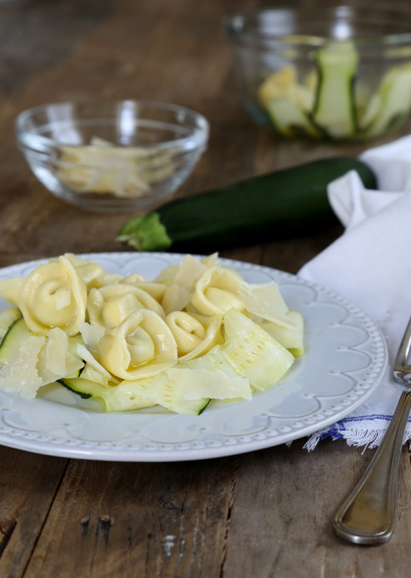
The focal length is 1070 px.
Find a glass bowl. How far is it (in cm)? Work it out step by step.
Pixel: (112, 151)
Endpoints: (20, 148), (201, 153)
Size in the image = √((201 - 20)² + (153 - 148)²) = 181 px
Physical size ≈ 12.7 cm
Depth = focal length · physical size / size in the image = 1070 · 12.7 / 181 = 75.1 cm
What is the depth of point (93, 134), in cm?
83.0
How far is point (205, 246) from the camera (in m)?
0.699
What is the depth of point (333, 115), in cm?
83.8
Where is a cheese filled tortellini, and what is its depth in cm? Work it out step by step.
Pixel: (53, 298)
Endpoints: (47, 334), (61, 256)
Size in the image = √((61 - 47)² + (334 - 256)²) = 79 px
Physical size ≈ 4.0 cm
Depth = focal length · physical size / size in the image = 1070 · 4.0 / 79 = 54.2 cm
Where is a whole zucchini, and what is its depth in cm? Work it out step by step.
Pixel: (245, 211)
Endpoints: (121, 242), (374, 178)
Size in the image = √((374 - 121)² + (242 - 178)²) = 261 px
Physical size ≈ 17.3 cm
Depth = focal length · physical size / size in the image = 1070 · 17.3 / 261 = 70.9 cm
